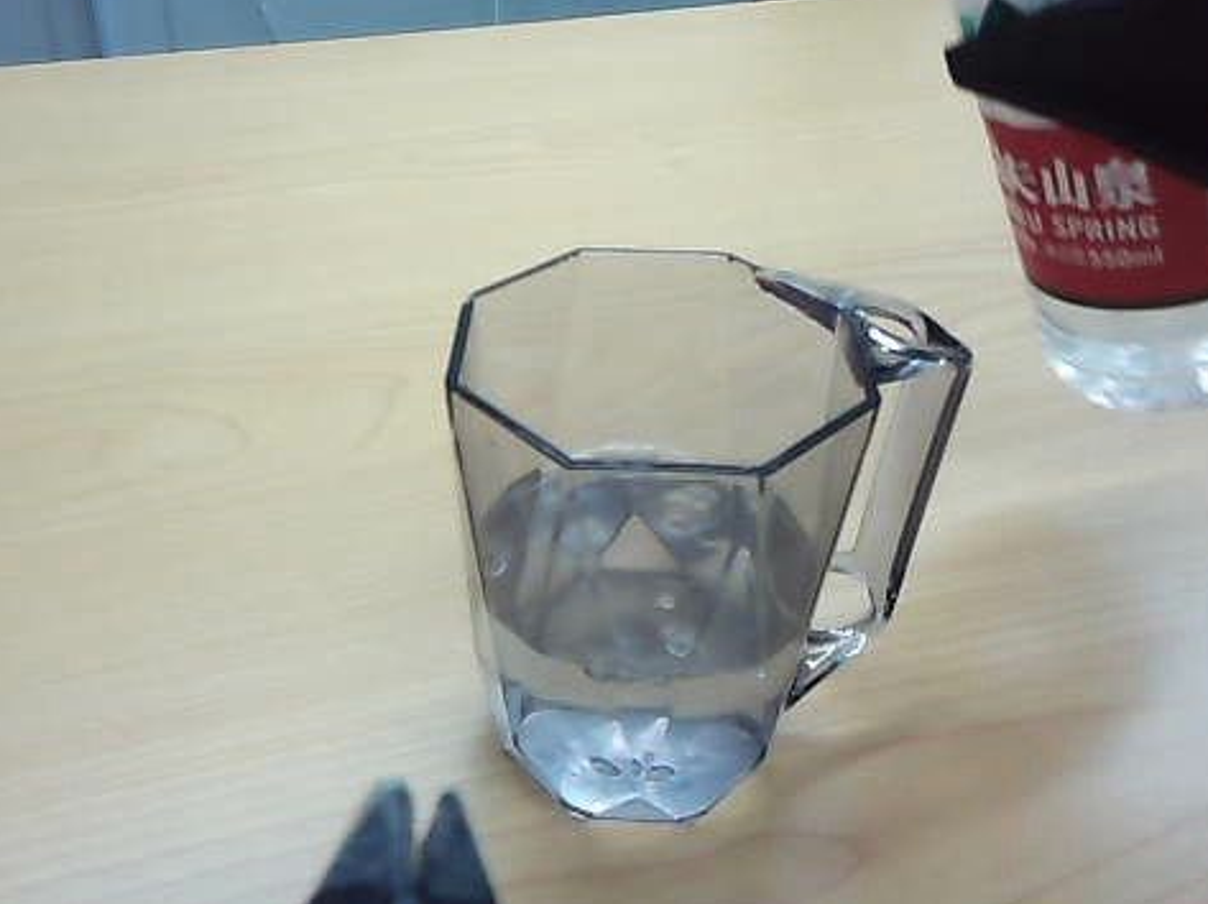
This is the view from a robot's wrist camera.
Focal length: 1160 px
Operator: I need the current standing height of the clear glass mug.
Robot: 102 millimetres
